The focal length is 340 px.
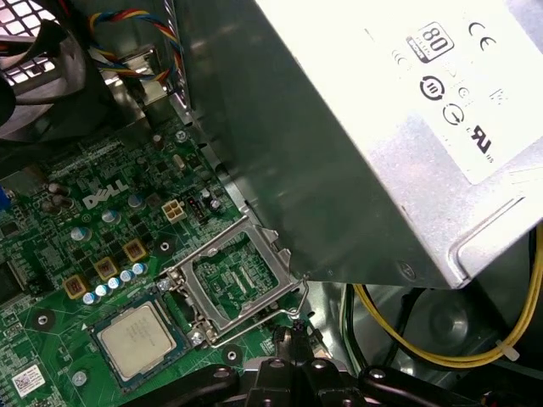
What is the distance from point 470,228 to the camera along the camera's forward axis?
0.08 metres

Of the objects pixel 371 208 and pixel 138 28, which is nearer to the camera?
pixel 371 208

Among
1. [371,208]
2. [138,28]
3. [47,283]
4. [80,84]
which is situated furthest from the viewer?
[47,283]

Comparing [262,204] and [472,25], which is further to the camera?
[262,204]

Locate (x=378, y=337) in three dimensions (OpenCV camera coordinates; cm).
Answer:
(7.0, 8.5, 22.0)

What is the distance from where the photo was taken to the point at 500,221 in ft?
0.25

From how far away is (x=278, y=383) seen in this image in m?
0.10

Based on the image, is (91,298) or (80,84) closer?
(80,84)

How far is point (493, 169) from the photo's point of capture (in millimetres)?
80

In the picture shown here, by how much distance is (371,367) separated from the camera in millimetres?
107

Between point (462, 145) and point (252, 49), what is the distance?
6.1 cm

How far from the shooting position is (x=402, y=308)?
226 mm

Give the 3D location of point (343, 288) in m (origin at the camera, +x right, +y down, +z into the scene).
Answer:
(0.043, 0.049, 0.201)

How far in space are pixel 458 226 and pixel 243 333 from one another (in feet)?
0.50

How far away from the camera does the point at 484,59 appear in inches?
3.39

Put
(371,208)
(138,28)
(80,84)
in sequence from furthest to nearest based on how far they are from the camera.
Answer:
1. (138,28)
2. (80,84)
3. (371,208)

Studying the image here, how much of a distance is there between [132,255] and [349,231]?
0.14 m

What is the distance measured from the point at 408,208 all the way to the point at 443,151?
0.68 inches

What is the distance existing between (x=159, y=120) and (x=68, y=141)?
0.218ft

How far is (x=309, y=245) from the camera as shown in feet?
0.50

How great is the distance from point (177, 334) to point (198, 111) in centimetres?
13.1

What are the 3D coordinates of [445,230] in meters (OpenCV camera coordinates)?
(0.039, 0.005, 0.075)

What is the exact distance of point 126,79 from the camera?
0.18 meters
